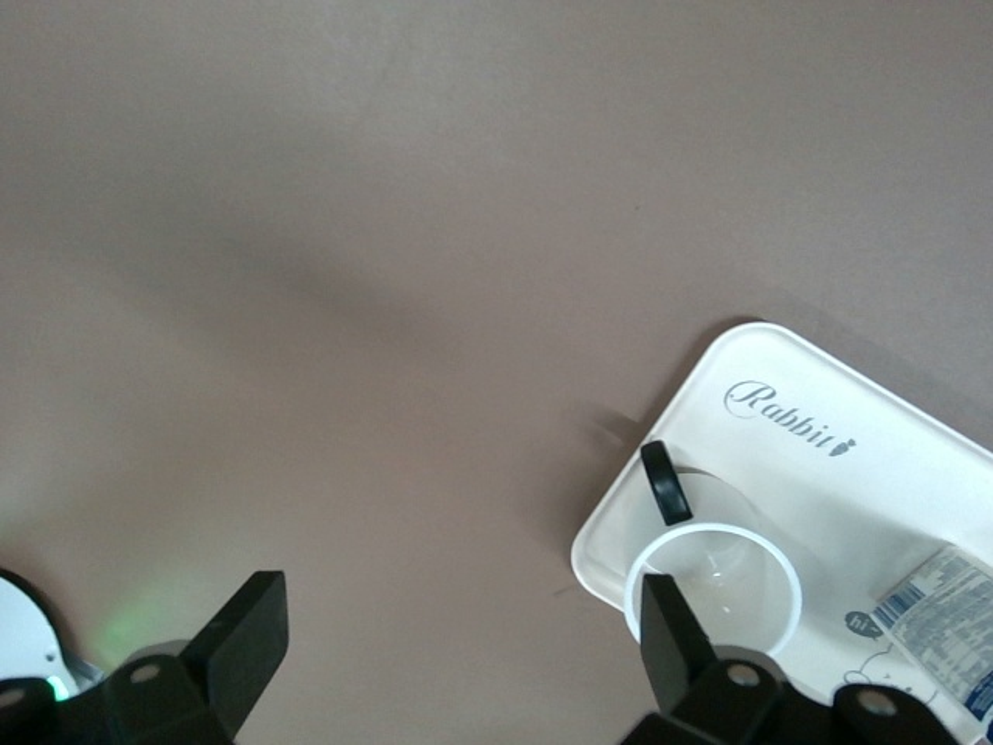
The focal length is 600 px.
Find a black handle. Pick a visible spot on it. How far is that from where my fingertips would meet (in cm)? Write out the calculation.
Where the fingertips would meet: at (463, 606), depth ≈ 16.4 cm
Black handle: at (657, 461), depth ≈ 34.5 cm
Ahead = object depth − fingertip depth = 34.5 − 16.4 = 18.1 cm
Right of the fingertips ≈ 9.9 cm
Down from the fingertips ≈ -1.5 cm
Total distance = √(ahead² + right² + down²) = √(18.1² + 9.9² + (-1.5)²) = 20.7 cm
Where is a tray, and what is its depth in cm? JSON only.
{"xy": [860, 481], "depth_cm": 39.0}
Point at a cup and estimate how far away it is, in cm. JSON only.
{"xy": [739, 582], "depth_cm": 40.1}
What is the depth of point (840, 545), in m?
0.402
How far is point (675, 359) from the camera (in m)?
0.391
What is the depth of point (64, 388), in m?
0.458
